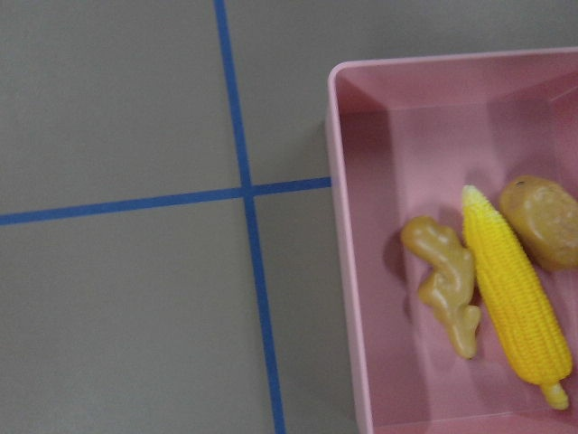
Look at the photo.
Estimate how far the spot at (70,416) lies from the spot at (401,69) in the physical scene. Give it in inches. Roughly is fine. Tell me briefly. I'd say 16 inches.
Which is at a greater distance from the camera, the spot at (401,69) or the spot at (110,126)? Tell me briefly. The more distant is the spot at (110,126).
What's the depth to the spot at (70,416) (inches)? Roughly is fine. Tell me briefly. 15 inches, roughly.
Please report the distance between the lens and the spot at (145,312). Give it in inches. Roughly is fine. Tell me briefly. I'd estimate 15 inches.
